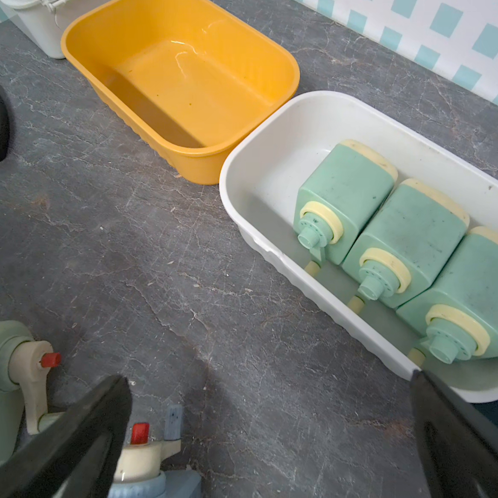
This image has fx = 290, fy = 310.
Exercise: find the lateral displacement from the fingertips to the white storage box at (271, 162).
Right 0.2 centimeters.
Report the white storage box at (271, 162)'s offset above or below the gripper's aim line in the gripper frame.
Up 1.8 centimeters.
Report the distance the white storage box at (271, 162) lies ahead of the fingertips along the gripper's heading.
Around 22.9 centimeters.
